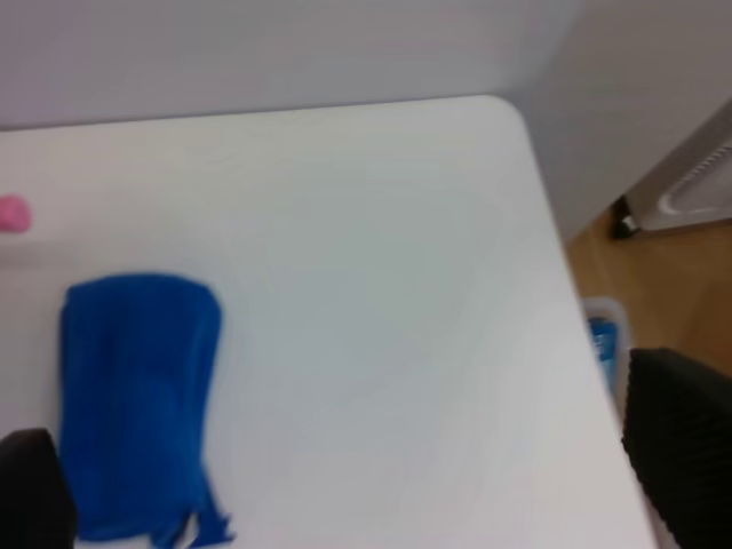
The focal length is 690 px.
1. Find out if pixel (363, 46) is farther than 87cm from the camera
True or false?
False
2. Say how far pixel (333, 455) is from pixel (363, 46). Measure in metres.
0.259m
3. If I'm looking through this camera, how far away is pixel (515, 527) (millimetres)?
416mm
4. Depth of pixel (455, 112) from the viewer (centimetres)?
53.3cm
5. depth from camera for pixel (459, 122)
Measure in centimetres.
53.0cm
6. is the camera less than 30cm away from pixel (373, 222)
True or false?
False
